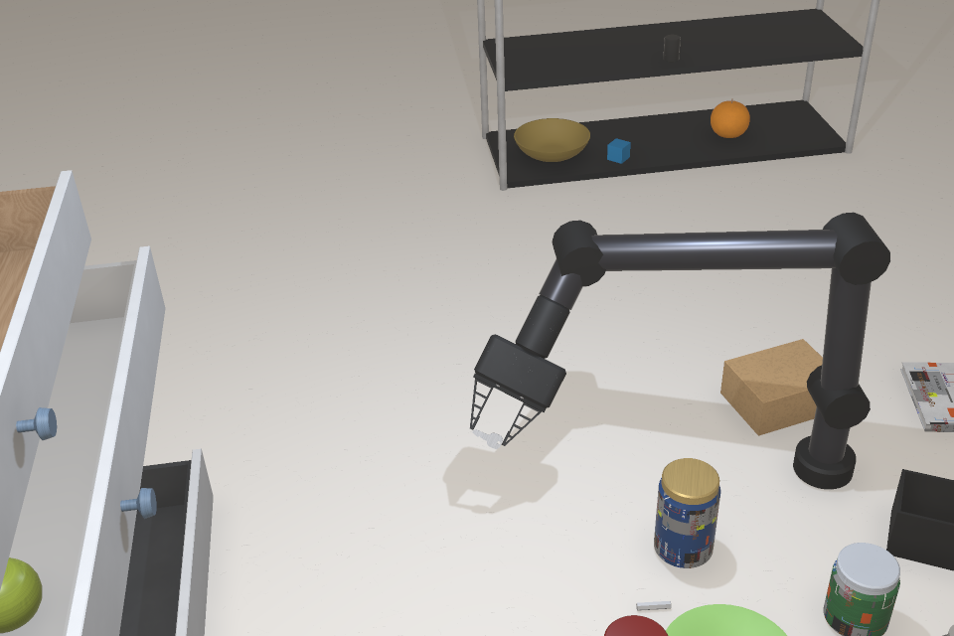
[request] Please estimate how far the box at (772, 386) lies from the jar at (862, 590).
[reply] 1.3ft
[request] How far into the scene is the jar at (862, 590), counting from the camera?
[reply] 4.0ft
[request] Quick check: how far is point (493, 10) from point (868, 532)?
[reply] 6.5ft
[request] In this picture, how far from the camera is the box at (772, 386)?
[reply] 5.1ft
